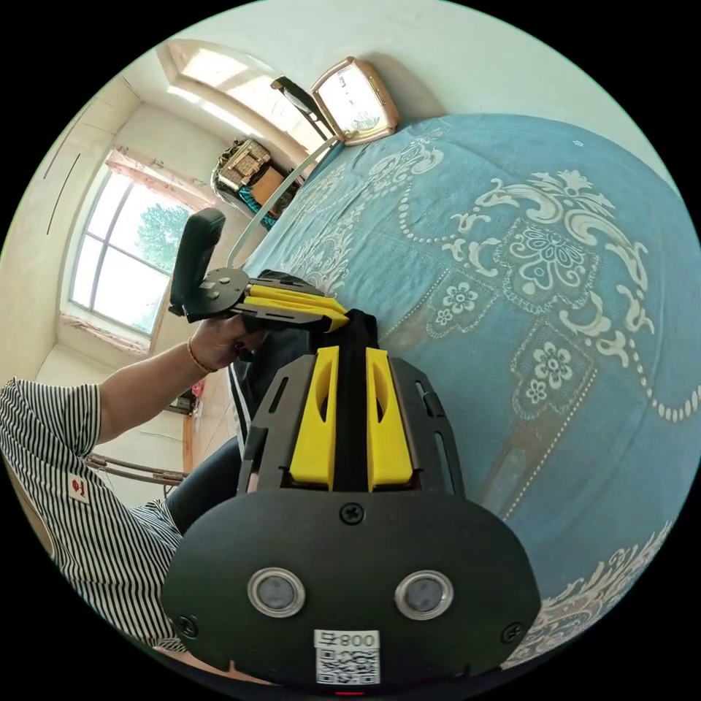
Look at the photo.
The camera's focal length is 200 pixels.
Is the spot at 207,469 farther from the camera than the spot at 514,282?
Answer:
Yes.
camera-to-spot at 267,256 minus camera-to-spot at 445,244?
Answer:
55.9 cm.
farther from camera: the spot at 334,182 than the spot at 266,359?
Answer:
Yes.
I want to know how far the spot at 220,454 is from the camera.
Answer:
45.0 cm.
